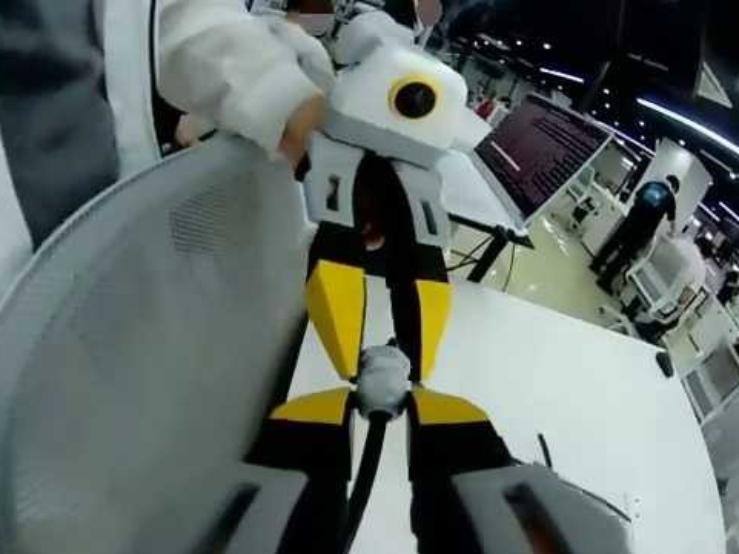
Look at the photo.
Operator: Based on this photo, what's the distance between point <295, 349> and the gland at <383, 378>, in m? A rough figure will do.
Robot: Roughly 0.31 metres in a straight line.
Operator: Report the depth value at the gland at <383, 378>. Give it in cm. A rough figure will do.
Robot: I'd estimate 12 centimetres.
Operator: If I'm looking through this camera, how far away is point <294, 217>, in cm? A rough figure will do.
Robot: It's roughly 39 centimetres from the lens.
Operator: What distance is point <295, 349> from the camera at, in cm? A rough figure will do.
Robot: Somewhere near 41 centimetres.
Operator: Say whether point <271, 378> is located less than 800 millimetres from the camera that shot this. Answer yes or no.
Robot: yes
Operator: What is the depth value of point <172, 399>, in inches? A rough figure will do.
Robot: That's 8 inches.
